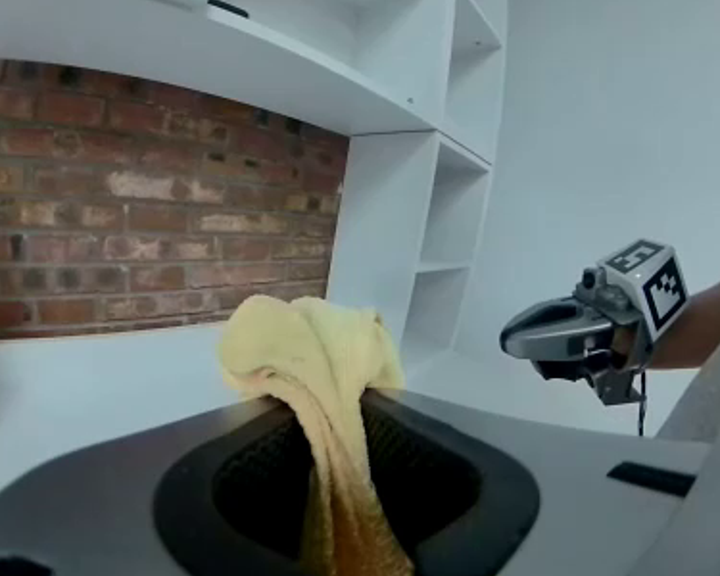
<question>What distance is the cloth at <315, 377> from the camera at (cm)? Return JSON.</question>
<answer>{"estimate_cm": 9.5}</answer>
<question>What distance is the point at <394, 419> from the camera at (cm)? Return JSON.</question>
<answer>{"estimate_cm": 8.4}</answer>
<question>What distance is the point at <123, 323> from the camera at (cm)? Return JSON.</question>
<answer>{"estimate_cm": 46.9}</answer>
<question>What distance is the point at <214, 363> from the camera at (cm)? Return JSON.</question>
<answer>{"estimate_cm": 53.7}</answer>
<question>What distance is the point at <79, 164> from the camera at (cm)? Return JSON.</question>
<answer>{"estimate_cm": 32.8}</answer>
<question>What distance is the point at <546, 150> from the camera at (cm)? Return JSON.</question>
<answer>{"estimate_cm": 72.3}</answer>
